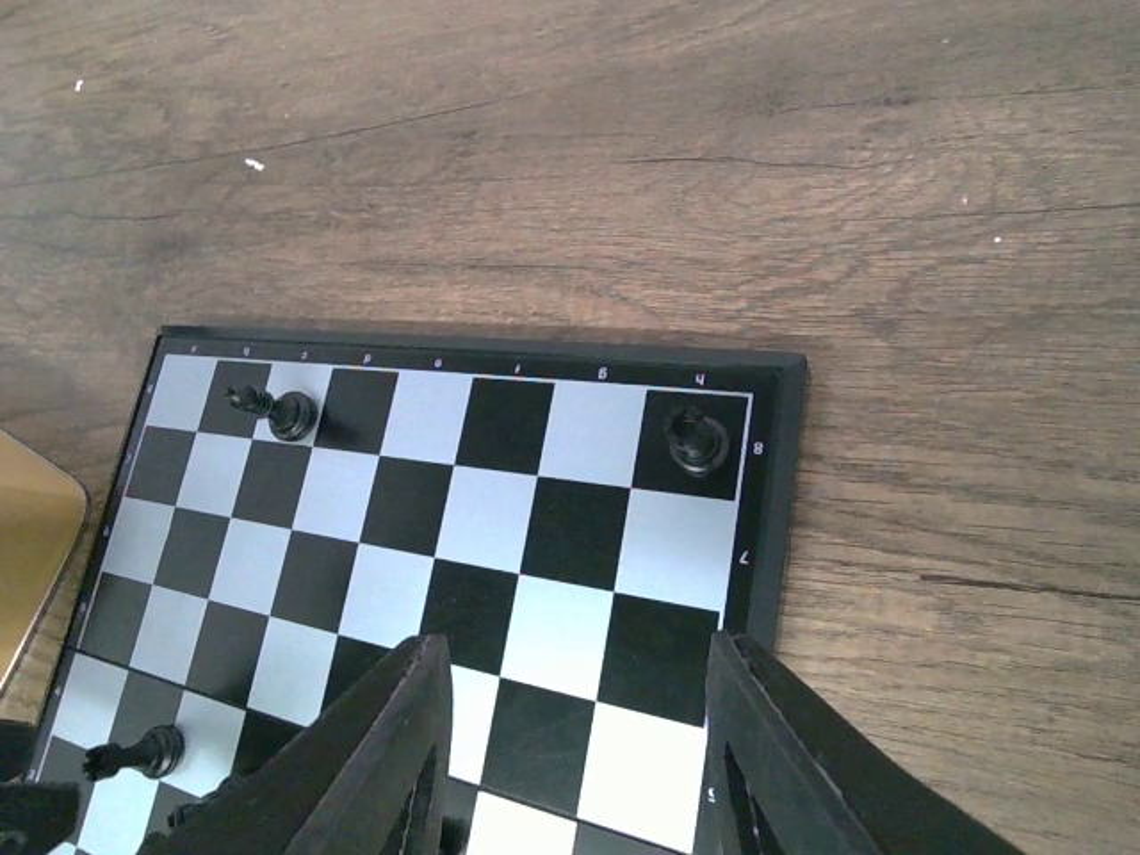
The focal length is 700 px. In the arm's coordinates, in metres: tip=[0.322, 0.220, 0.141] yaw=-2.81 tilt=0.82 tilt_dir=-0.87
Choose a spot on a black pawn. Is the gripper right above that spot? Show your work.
Black pawn: pixel (291, 414)
Going straight down, the gripper lands at: (728, 665)
Offset right in the picture ≈ -0.150 m
Offset up in the picture ≈ 0.087 m
Picture right, in the arm's axes = (cos(yaw), sin(yaw)) = (cos(-2.81), sin(-2.81)) = (-0.946, -0.326)
Picture up, in the arm's axes = (-sin(yaw), cos(yaw)) = (0.326, -0.946)
Move = offset right × picture right + offset up × picture up = -0.150 × (-0.946, -0.326) + 0.087 × (0.326, -0.946) = (0.170, -0.033) m
Target = tip + move = (0.322, 0.220) + (0.170, -0.033) = (0.492, 0.187) m
Length of the move = √(0.170² + (-0.033)²) = 0.173 m
Lined up (within 0.02 m)? 0.173 ≥ 0.02, so no
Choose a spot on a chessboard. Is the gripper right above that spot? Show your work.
Chessboard: pixel (485, 494)
Going straight down, the gripper lands at: (728, 665)
Offset right in the picture ≈ -0.073 m
Offset up in the picture ≈ 0.054 m
Picture right, in the arm's axes = (cos(yaw), sin(yaw)) = (cos(-2.81), sin(-2.81)) = (-0.946, -0.326)
Picture up, in the arm's axes = (-sin(yaw), cos(yaw)) = (0.326, -0.946)
Move = offset right × picture right + offset up × picture up = -0.073 × (-0.946, -0.326) + 0.054 × (0.326, -0.946) = (0.087, -0.027) m
Target = tip + move = (0.322, 0.220) + (0.087, -0.027) = (0.409, 0.193) m
Length of the move = √(0.087² + (-0.027)²) = 0.091 m
Lined up (within 0.02 m)? 0.091 ≥ 0.02, so no
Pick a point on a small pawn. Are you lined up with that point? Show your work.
Small pawn: pixel (161, 749)
Going straight down, the gripper lands at: (728, 665)
Offset right in the picture ≈ -0.197 m
Offset up in the picture ≈ -0.031 m
Picture right, in the arm's axes = (cos(yaw), sin(yaw)) = (cos(-2.81), sin(-2.81)) = (-0.946, -0.326)
Picture up, in the arm's axes = (-sin(yaw), cos(yaw)) = (0.326, -0.946)
Move = offset right × picture right + offset up × picture up = -0.197 × (-0.946, -0.326) + (-0.031) × (0.326, -0.946) = (0.176, 0.094) m
Target = tip + move = (0.322, 0.220) + (0.176, 0.094) = (0.498, 0.314) m
Length of the move = √(0.176² + 0.094²) = 0.200 m
Lined up (within 0.02 m)? 0.200 ≥ 0.02, so no
